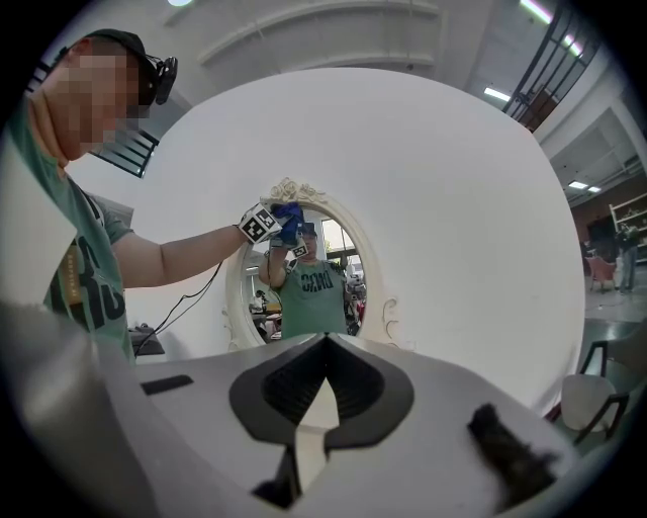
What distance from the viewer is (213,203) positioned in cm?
56.0

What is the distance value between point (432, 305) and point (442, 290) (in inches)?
2.02

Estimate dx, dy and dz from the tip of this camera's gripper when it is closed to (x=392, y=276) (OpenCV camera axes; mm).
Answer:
(193, -6, 300)

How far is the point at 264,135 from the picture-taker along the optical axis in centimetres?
54.7

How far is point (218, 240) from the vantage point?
1.157ft

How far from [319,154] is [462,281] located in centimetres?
63.0

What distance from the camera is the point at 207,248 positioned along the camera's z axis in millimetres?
335

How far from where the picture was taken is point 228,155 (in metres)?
0.572

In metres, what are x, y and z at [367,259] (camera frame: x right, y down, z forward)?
(0.117, -0.001, 0.424)

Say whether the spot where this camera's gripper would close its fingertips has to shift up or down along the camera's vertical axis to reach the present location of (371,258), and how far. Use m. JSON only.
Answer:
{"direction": "up", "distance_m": 0.057}

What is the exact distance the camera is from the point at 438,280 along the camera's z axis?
15.02 inches

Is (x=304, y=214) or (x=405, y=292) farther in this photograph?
(x=304, y=214)

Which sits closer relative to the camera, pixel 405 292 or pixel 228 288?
pixel 405 292

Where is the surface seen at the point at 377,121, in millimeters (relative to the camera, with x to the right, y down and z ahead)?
(203, -545, 465)

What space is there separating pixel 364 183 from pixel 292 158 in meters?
0.288

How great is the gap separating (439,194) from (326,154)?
0.407m

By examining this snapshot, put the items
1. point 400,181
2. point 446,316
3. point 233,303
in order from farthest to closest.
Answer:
point 233,303 → point 400,181 → point 446,316

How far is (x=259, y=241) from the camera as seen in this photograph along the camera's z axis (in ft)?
1.260

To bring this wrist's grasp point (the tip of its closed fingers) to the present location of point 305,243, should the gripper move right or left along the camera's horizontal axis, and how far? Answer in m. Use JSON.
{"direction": "left", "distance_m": 0.060}

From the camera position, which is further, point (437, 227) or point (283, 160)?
point (283, 160)

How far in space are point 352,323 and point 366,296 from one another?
0.099 meters

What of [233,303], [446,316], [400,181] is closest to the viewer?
[446,316]

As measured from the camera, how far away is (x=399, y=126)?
0.447 metres

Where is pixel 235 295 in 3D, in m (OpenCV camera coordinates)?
(-0.338, 0.134, 0.512)

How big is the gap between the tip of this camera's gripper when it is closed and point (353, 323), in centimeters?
37.3

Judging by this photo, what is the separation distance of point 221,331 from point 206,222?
463 millimetres

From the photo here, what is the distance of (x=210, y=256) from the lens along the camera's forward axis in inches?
13.49
